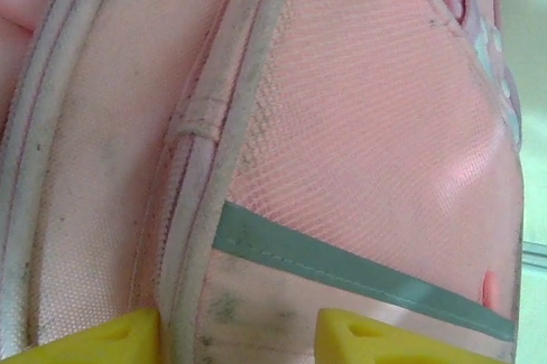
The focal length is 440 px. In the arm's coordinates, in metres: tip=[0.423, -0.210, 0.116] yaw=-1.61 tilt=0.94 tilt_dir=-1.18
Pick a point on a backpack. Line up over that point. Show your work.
Backpack: pixel (354, 123)
Where the gripper would land: (240, 329)
Gap right in the picture ≈ 0.049 m
Gap up in the picture ≈ 0.042 m
Picture right, in the arm's axes = (cos(yaw), sin(yaw)) = (cos(-1.61), sin(-1.61)) = (-0.039, -0.999)
Picture up, in the arm's axes = (-sin(yaw), cos(yaw)) = (0.999, -0.039)
Move = gap right × picture right + gap up × picture up = 0.049 × (-0.039, -0.999) + 0.042 × (0.999, -0.039) = (0.040, -0.051) m
Goal = tip + move = (0.423, -0.210) + (0.040, -0.051) = (0.463, -0.261) m
Distance to move = √(0.040² + (-0.051)²) = 0.065 m
Lined up to begin with (within 0.02 m)? 0.065 ≥ 0.02, so no
